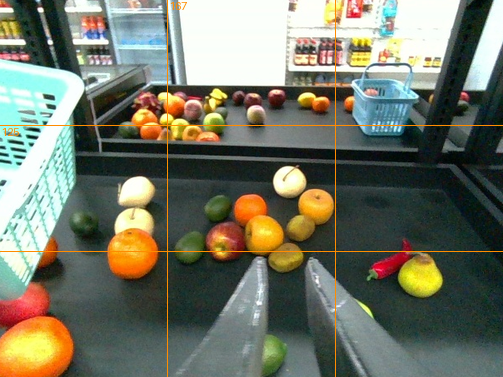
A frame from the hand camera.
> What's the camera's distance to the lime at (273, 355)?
The lime at (273, 355) sits about 46.7 cm away.
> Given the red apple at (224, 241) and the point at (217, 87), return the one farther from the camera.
The point at (217, 87) sits farther back.
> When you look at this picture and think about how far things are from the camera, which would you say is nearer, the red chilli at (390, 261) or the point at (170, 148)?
The red chilli at (390, 261) is nearer the lens.
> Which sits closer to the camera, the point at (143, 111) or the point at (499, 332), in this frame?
Closer: the point at (499, 332)
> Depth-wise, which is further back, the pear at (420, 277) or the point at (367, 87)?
Probably the point at (367, 87).
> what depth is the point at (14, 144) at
It's roughly 51.7 cm from the lens.
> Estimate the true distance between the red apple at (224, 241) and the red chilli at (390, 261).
approx 33.5 cm
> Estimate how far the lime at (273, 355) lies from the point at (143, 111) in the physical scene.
108.3 cm
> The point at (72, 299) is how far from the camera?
It's about 61.2 cm away.
